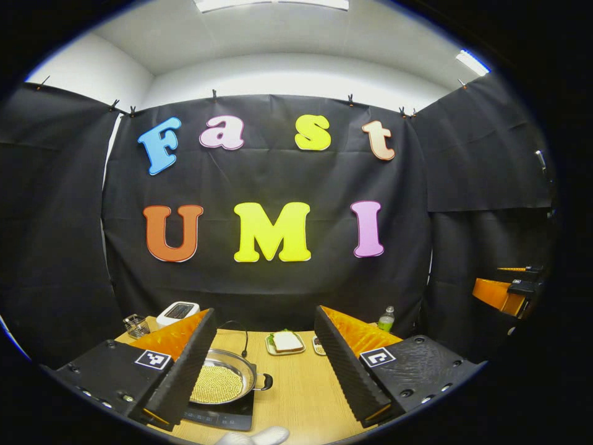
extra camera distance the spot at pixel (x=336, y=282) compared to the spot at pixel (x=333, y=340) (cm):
74.9
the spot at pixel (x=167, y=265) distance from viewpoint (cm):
71.9
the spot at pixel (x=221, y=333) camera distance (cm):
64.9
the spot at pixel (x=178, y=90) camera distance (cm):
80.3
